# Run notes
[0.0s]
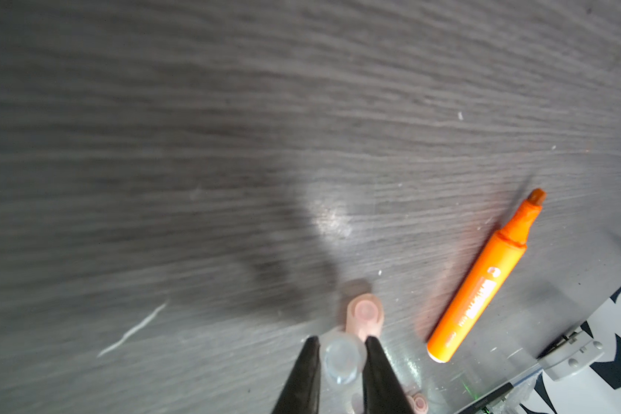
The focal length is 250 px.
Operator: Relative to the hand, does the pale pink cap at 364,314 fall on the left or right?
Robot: right
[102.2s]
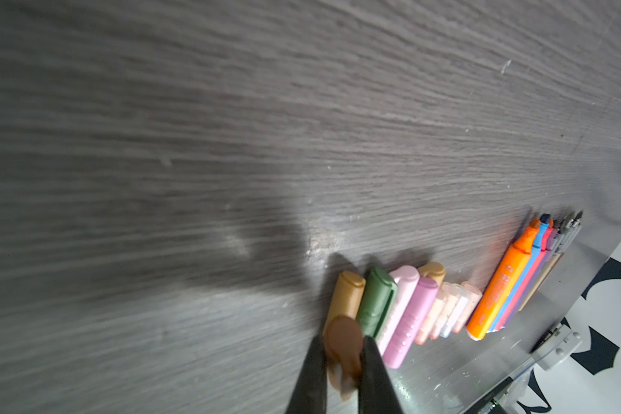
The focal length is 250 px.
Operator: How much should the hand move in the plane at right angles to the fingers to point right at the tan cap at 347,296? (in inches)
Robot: right 0.2 / up 0.3
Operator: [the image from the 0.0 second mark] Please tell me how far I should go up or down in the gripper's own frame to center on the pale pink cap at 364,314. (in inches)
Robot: up 0.3
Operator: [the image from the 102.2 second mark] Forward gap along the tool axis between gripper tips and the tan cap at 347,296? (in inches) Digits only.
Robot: 0.8
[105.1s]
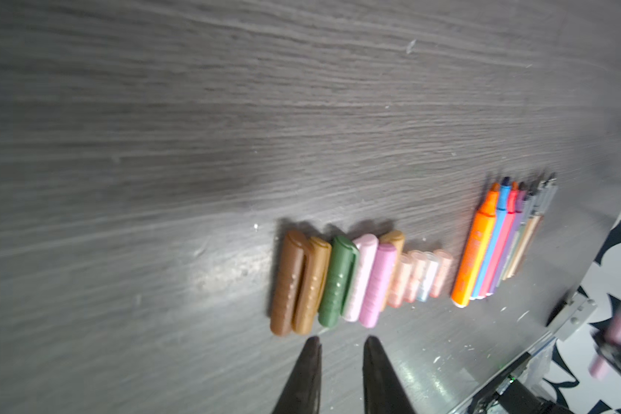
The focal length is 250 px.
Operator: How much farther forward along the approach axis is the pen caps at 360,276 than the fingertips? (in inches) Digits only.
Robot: 2.2
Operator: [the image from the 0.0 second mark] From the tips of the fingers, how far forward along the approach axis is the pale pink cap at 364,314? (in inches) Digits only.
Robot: 0.5
